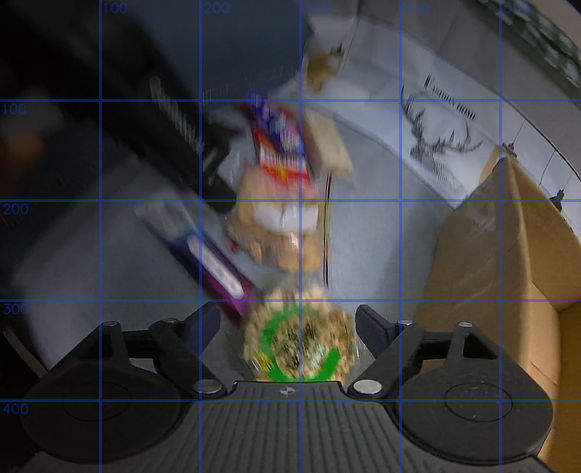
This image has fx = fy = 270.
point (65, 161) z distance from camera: 6.4 inches
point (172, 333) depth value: 3.3 inches
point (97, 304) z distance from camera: 6.5 inches
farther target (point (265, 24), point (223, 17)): point (265, 24)
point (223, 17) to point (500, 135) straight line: 20.5 inches
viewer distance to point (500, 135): 15.0 inches
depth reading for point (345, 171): 11.5 inches
